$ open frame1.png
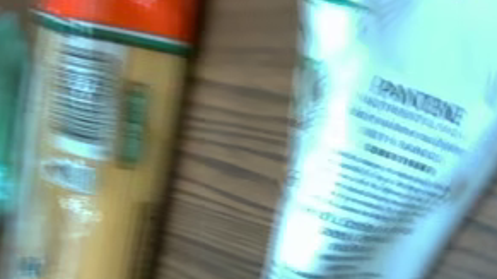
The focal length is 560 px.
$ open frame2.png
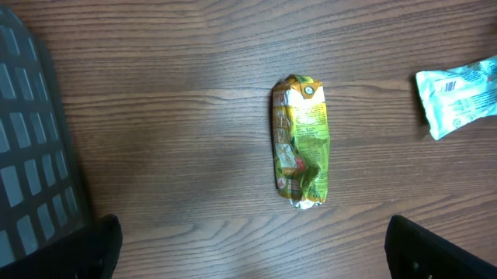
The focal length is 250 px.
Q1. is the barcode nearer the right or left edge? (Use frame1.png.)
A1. Left

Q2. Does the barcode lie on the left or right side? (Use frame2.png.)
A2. Right

